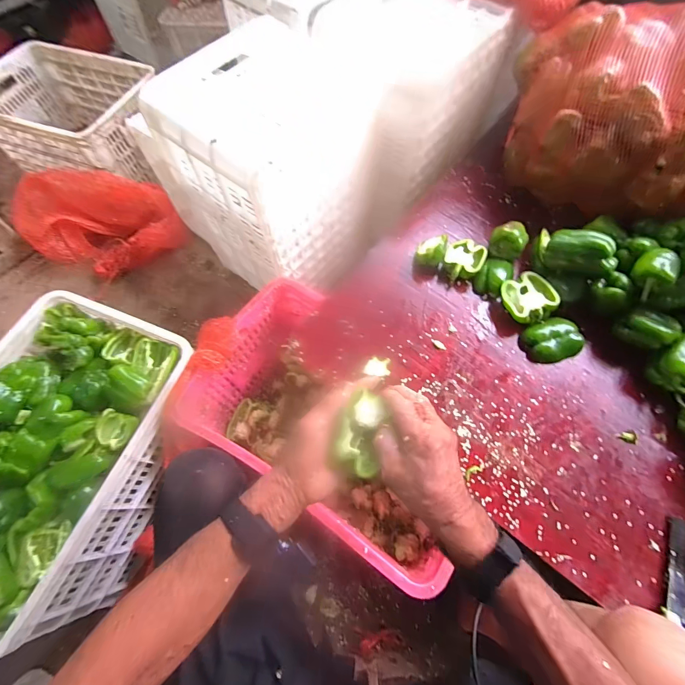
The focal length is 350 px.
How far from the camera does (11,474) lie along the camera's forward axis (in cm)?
52.7

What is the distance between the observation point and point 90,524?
21.22 inches

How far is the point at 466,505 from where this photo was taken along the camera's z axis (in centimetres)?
33.0

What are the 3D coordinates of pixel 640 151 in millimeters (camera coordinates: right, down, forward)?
(487, -312, 565)

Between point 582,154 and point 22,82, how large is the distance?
1.67 m

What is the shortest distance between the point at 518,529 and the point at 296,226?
668 millimetres

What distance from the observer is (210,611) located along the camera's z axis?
0.32m

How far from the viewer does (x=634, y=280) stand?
56.5cm

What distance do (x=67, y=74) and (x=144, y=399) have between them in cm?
127.8

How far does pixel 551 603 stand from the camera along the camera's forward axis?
28.5 centimetres

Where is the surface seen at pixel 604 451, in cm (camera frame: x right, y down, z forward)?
(41.7, 17.3, 55.0)

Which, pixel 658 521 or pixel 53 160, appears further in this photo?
pixel 53 160

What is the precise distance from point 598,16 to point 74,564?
4.066ft

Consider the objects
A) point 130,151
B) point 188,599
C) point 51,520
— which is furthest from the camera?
point 130,151

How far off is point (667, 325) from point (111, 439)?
0.95m

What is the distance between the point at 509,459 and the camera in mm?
551

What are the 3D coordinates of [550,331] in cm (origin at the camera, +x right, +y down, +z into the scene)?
(36.3, -1.9, 60.4)

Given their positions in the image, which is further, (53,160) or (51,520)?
(53,160)

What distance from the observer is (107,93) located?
47.36 inches

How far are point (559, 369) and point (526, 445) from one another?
0.516 feet

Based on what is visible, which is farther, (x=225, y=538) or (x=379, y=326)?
(x=379, y=326)

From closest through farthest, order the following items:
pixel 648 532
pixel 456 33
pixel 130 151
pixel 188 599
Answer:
pixel 188 599, pixel 648 532, pixel 456 33, pixel 130 151

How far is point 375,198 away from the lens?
2.725 feet
